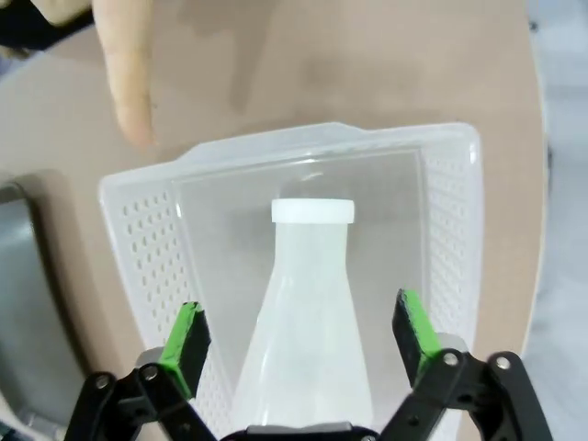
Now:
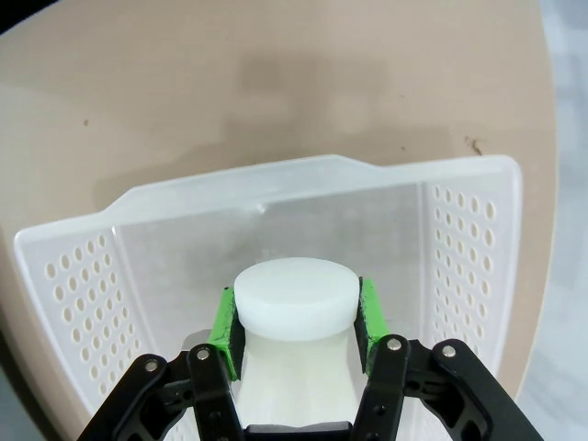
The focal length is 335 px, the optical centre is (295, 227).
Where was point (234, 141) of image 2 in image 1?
[271, 120]
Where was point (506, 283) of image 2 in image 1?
[476, 227]
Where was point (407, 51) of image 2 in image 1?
[408, 49]
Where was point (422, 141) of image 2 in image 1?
[421, 121]
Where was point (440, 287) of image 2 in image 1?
[436, 242]
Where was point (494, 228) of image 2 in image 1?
[464, 182]
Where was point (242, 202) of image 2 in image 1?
[273, 155]
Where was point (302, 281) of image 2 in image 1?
[317, 219]
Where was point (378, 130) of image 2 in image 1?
[385, 112]
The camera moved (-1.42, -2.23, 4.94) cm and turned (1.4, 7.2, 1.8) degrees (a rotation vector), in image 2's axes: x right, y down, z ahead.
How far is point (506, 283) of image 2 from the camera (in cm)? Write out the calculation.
In image 1: (476, 227)
Lens distortion: too large to triangulate
Estimated depth ≈ 12.0 cm
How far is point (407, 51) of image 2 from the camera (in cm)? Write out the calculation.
In image 1: (408, 49)
Lens distortion: too large to triangulate
Estimated depth ≈ 16.4 cm
